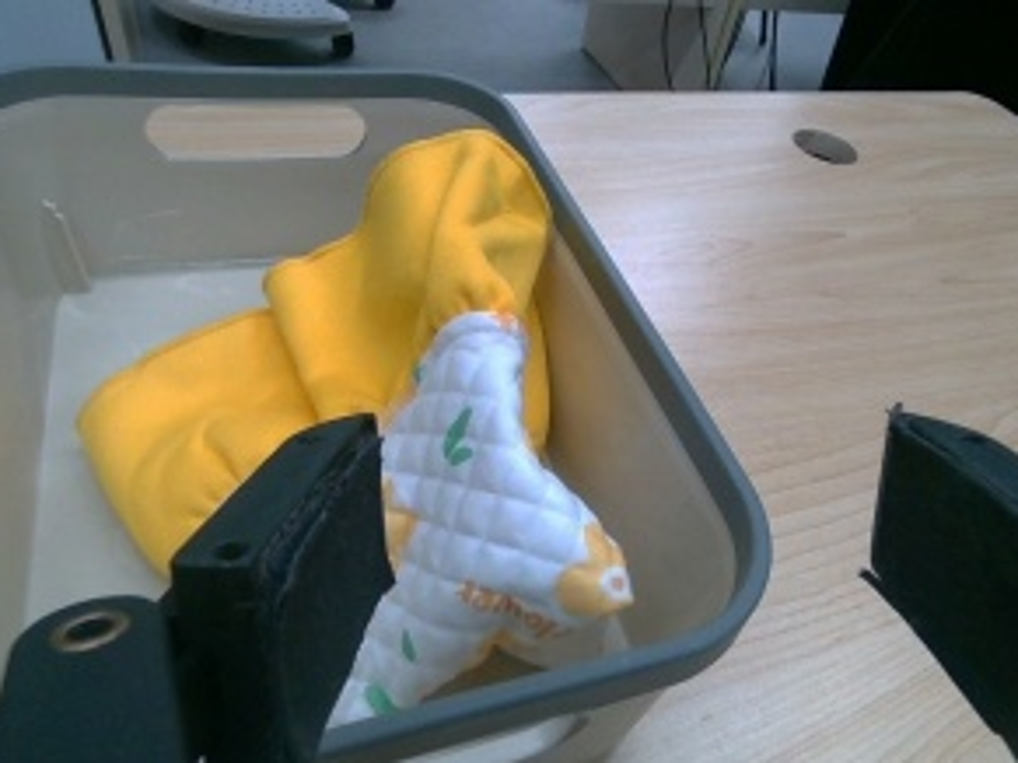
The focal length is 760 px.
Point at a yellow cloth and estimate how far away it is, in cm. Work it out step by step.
Pixel: (302, 362)
Edge pixels: (78, 427), (536, 276)
Apparent size = √((536 − 78)² + (427 − 276)²) = 482 px
Real size ≈ 15.7 cm
Distance = focal length × real size ÷ apparent size = 760 × 15.7 ÷ 482 = 24.8 cm
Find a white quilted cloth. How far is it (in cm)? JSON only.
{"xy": [509, 561], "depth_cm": 18.0}
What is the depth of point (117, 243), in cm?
31.3
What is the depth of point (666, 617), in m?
0.211
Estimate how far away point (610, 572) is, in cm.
18.1
